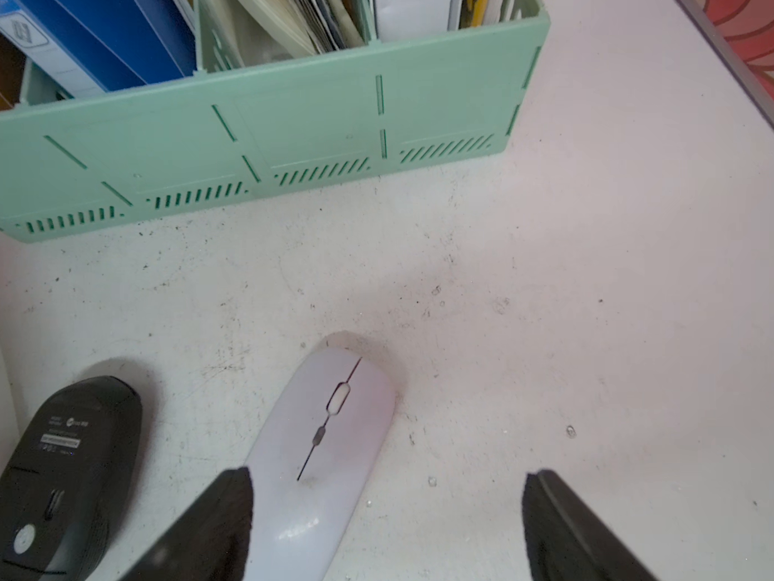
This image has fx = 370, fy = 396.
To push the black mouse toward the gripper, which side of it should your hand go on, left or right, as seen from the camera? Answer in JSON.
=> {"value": "left"}
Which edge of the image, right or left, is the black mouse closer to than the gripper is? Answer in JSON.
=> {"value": "left"}
